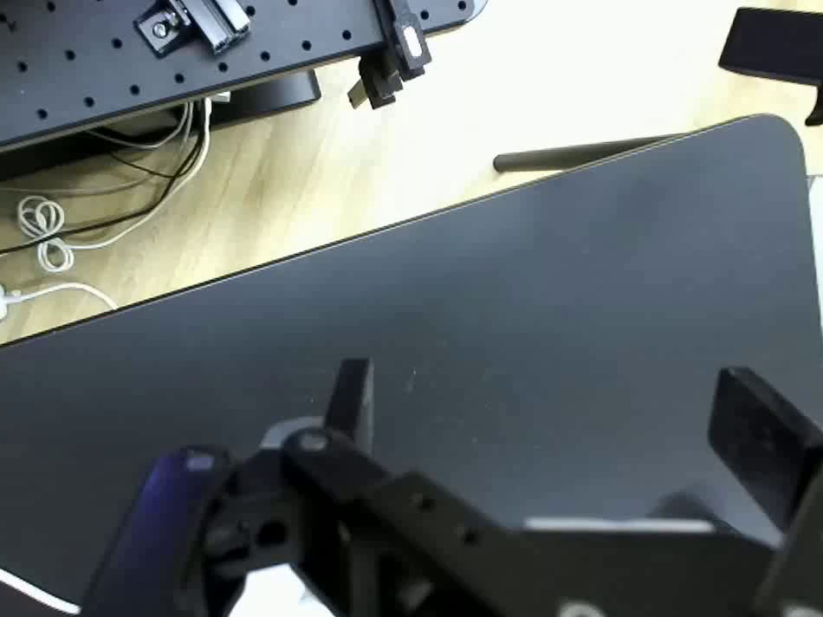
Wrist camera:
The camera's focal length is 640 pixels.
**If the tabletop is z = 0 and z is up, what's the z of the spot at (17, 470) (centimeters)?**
0.0cm.

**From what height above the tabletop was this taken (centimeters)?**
56.4cm.

